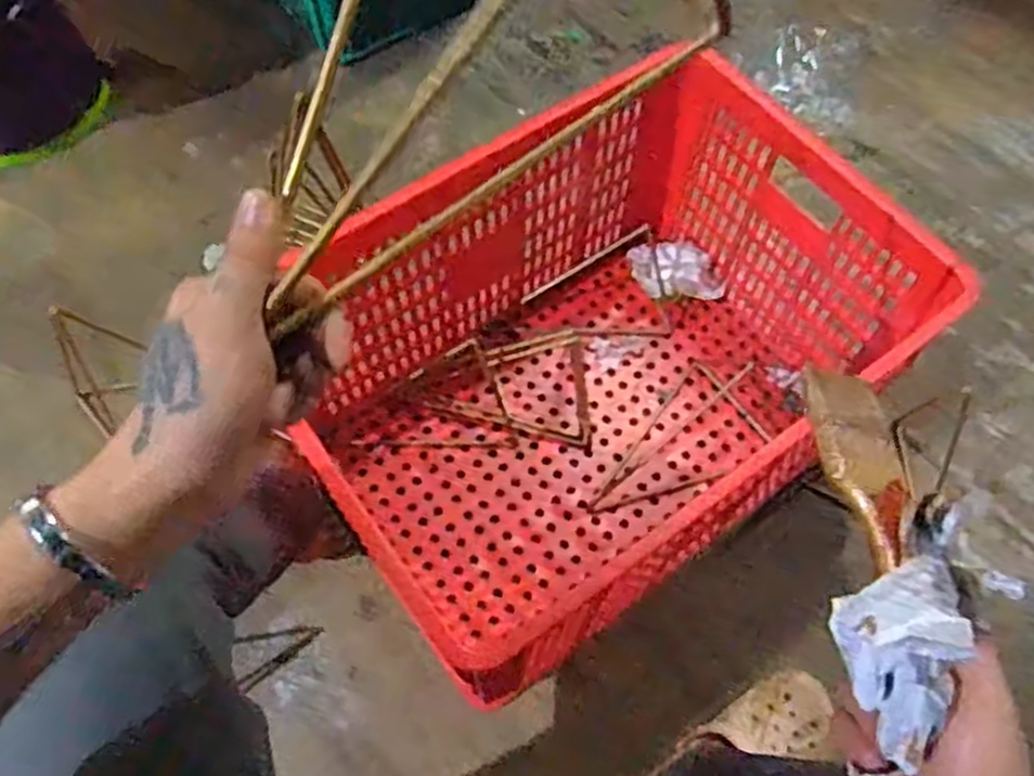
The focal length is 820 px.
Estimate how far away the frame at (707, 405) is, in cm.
101.5
